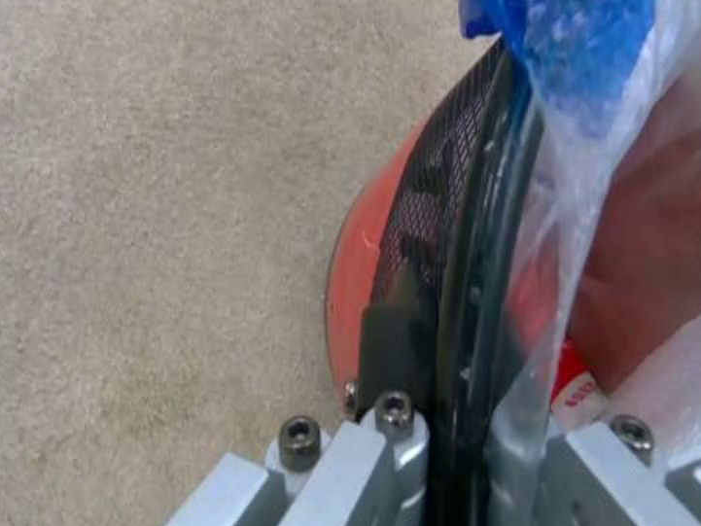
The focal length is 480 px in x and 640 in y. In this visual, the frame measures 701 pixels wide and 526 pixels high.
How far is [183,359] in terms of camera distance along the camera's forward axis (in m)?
0.346

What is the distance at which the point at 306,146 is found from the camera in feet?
1.292

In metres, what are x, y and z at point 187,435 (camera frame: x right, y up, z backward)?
(-0.115, -0.091, -0.340)

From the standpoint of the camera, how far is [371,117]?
0.412m

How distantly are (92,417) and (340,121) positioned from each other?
24.7 cm

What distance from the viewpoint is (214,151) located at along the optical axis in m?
0.376

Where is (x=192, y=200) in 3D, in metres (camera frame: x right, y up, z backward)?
(-0.117, 0.034, -0.366)

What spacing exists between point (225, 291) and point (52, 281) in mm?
112

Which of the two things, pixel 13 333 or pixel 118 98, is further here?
pixel 118 98

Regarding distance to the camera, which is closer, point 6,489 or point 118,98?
point 6,489

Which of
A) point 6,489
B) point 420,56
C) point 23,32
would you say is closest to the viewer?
point 6,489

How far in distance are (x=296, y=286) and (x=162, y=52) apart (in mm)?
169

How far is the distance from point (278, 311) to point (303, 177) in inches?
3.31

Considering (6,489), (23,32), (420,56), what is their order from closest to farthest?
(6,489) → (23,32) → (420,56)

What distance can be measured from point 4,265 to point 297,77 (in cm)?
23.1

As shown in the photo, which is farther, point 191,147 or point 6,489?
point 191,147

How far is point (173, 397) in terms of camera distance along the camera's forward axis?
34.1cm

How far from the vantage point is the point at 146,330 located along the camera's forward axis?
344 millimetres

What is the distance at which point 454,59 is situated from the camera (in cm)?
44.3

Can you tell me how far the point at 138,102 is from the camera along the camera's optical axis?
1.214ft

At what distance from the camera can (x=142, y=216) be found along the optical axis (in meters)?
0.357

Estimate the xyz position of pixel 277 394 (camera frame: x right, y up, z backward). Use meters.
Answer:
(-0.054, -0.074, -0.358)

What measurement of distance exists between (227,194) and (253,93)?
0.220ft
